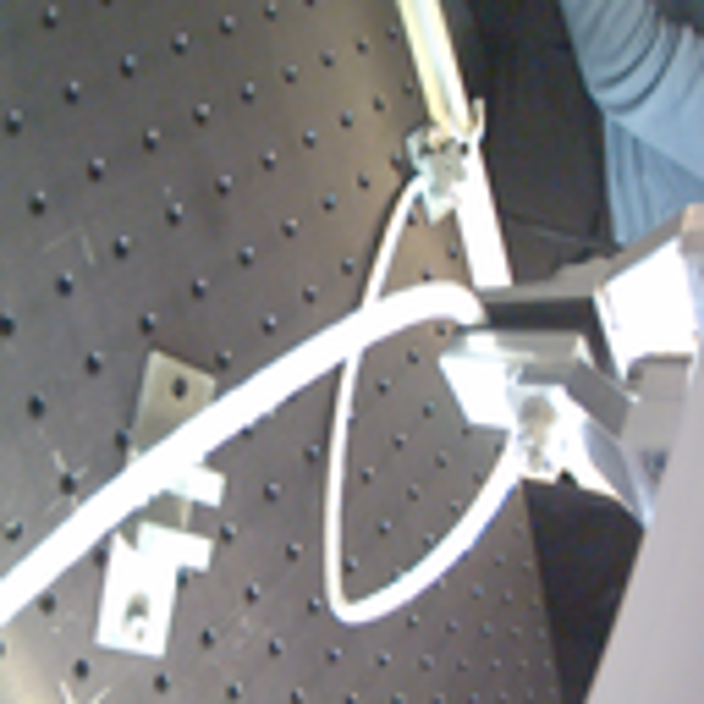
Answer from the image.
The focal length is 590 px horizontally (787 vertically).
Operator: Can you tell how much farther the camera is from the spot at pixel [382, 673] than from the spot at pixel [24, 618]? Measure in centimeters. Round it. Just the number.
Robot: 11
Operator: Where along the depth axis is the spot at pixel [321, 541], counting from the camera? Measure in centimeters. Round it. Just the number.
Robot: 28
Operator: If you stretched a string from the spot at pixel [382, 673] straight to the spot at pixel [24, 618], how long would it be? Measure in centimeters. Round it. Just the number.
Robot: 19
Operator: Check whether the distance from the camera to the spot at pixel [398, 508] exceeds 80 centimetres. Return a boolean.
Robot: False
